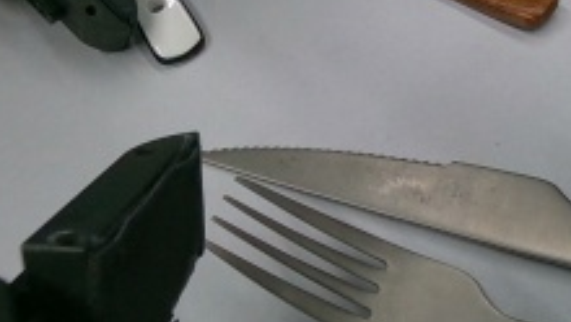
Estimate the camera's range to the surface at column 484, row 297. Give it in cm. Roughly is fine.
12 centimetres
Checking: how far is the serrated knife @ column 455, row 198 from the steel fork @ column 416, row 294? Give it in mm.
26 millimetres
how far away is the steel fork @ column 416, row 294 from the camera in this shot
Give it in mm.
126 millimetres
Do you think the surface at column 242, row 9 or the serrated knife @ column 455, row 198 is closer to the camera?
the serrated knife @ column 455, row 198
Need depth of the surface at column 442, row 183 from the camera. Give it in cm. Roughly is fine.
14 centimetres
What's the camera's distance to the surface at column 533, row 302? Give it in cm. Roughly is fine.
12 centimetres
